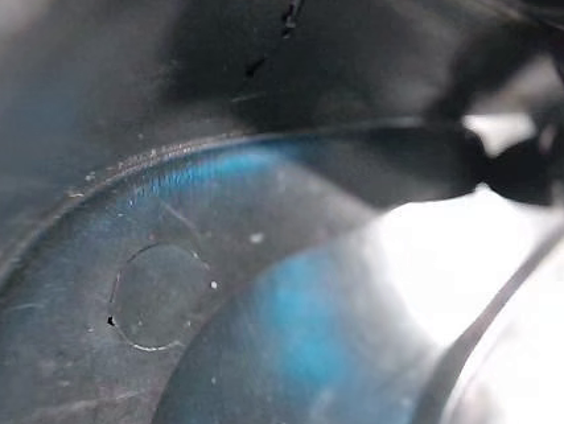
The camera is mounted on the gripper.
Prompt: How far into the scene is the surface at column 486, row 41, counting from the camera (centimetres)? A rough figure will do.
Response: The camera is 8 centimetres from the surface at column 486, row 41.

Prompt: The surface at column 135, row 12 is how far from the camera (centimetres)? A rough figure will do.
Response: Somewhere near 7 centimetres.

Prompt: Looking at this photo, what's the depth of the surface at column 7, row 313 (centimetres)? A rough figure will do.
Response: Roughly 8 centimetres.

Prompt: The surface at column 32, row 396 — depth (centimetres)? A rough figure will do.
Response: Estimated at 7 centimetres.

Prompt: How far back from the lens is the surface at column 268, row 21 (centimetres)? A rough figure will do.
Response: Around 8 centimetres.

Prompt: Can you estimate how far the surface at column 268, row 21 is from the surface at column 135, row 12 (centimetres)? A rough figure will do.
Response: 2 centimetres or so.

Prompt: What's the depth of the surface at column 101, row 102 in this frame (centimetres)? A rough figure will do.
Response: Looks like 8 centimetres.

